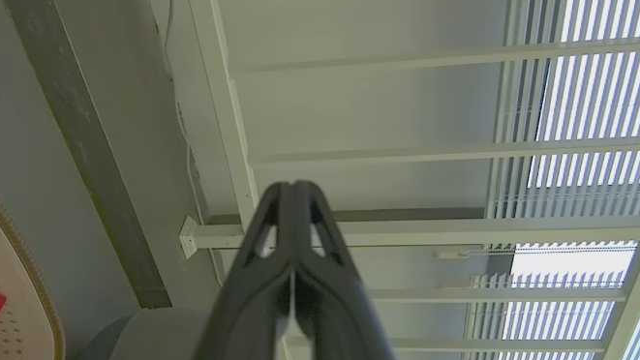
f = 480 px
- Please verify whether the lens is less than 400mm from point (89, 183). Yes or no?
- no
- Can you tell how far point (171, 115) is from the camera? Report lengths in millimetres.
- Measured from the camera, point (171, 115) is 1004mm away.
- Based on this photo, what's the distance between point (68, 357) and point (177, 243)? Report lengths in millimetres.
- A straight line from point (68, 357) to point (177, 243) would be 342mm long.
